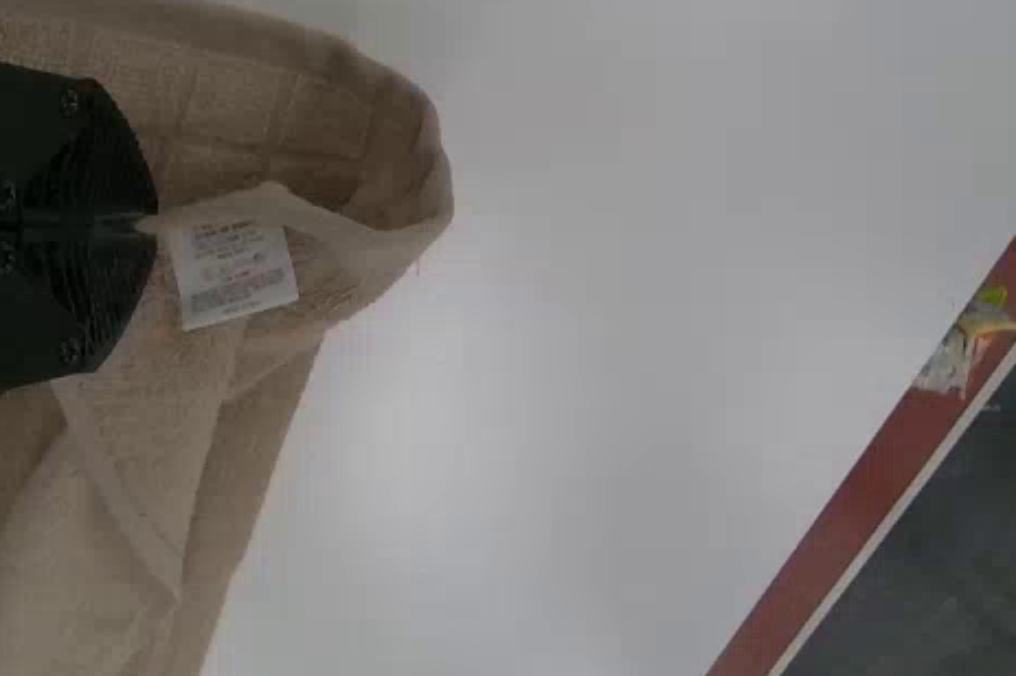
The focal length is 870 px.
### Is the white label's width under 2 centimeters?
No

### depth from camera for the white label
In centimeters, please.
26.7 centimeters

